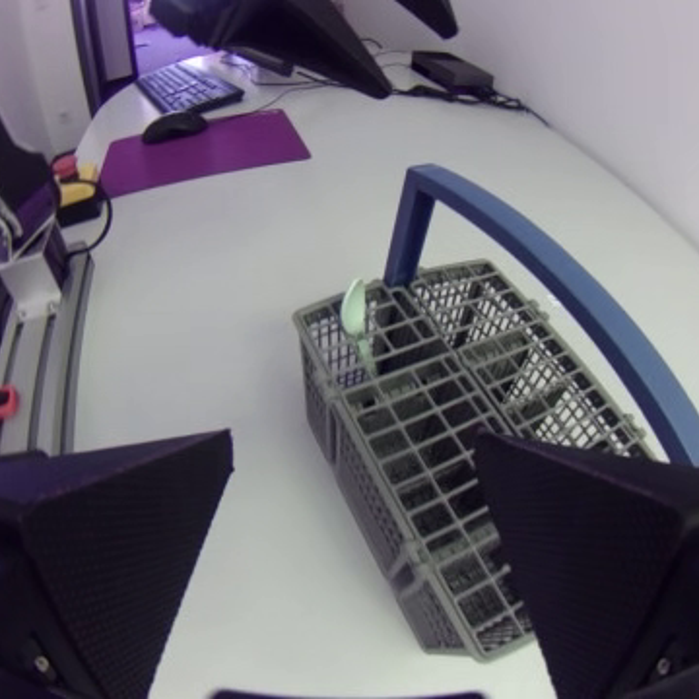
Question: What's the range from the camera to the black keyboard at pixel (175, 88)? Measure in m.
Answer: about 0.862 meters

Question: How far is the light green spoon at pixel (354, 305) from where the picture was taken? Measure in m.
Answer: about 0.246 meters

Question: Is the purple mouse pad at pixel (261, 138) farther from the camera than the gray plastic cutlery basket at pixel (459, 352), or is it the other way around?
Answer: the purple mouse pad

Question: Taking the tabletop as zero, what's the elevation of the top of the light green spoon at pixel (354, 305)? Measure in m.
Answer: about 0.140 meters

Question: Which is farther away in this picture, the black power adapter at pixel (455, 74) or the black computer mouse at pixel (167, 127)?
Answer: the black power adapter

